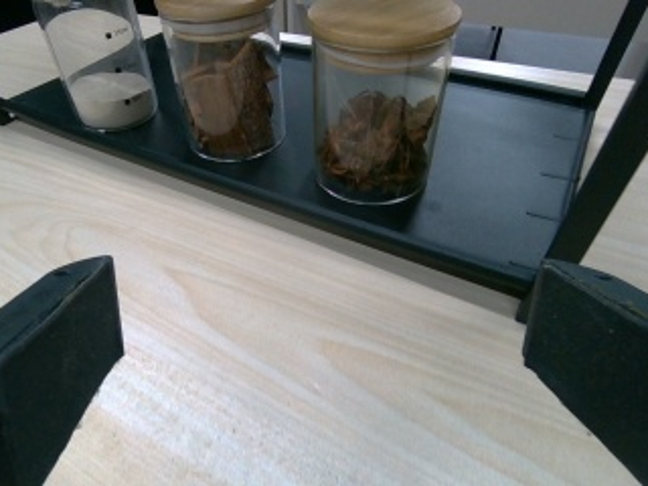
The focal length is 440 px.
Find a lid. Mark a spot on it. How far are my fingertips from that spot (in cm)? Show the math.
Where the fingertips would meet: at (313, 269), depth ≈ 11.2 cm
Lid: at (355, 25), depth ≈ 18.6 cm
Ahead = object depth - fingertip depth = 18.6 - 11.2 = 7.4 cm
Right of the fingertips ≈ 2.4 cm
Down from the fingertips ≈ -9.9 cm
Straight-line distance = √(ahead² + right² + down²) = √(7.4² + 2.4² + (-9.9)²) = 12.6 cm
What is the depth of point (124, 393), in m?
0.17
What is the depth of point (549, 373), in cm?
8.3
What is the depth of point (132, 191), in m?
0.27
